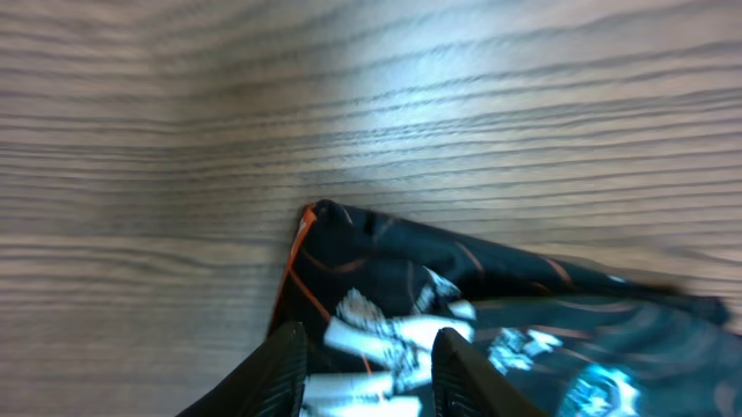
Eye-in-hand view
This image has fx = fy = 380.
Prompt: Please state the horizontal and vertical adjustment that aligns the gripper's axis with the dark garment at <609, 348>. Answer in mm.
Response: The gripper should go 118 millimeters to the right and 71 millimeters down.

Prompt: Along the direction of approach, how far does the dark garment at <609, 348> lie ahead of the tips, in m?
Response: The dark garment at <609, 348>: 0.065 meters.

